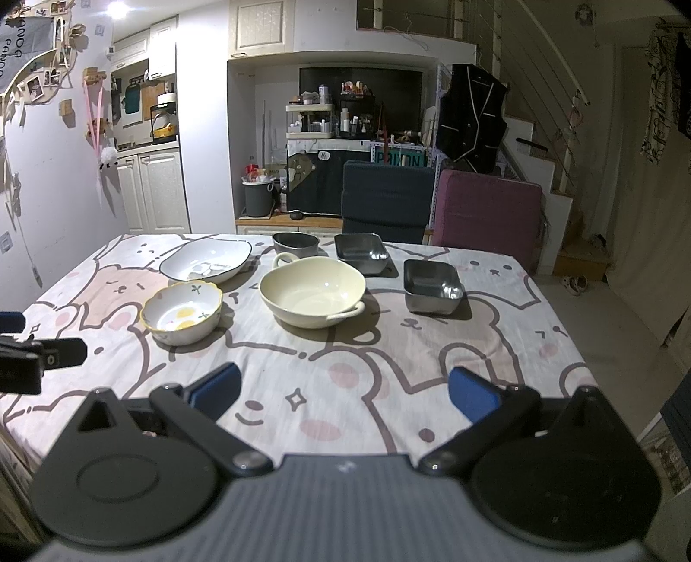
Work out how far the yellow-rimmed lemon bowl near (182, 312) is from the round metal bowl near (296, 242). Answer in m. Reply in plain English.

The real-world distance between the yellow-rimmed lemon bowl near (182, 312) and the round metal bowl near (296, 242) is approximately 0.295 meters.

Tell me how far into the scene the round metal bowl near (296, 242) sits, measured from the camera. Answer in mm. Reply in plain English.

Seen from the camera, the round metal bowl near (296, 242) lies at a depth of 689 millimeters.

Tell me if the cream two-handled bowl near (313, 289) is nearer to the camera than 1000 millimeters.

Yes.

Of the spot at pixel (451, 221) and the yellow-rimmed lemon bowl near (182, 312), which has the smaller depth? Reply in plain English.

Comparing the spot at pixel (451, 221) and the yellow-rimmed lemon bowl near (182, 312), the smaller distance from the camera belongs to the yellow-rimmed lemon bowl near (182, 312).

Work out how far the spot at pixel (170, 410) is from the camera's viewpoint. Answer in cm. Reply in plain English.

The spot at pixel (170, 410) sits 7.0 centimeters from the camera.

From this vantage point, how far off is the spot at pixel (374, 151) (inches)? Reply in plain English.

Along the camera's viewing axis, the spot at pixel (374, 151) is 77.3 inches out.

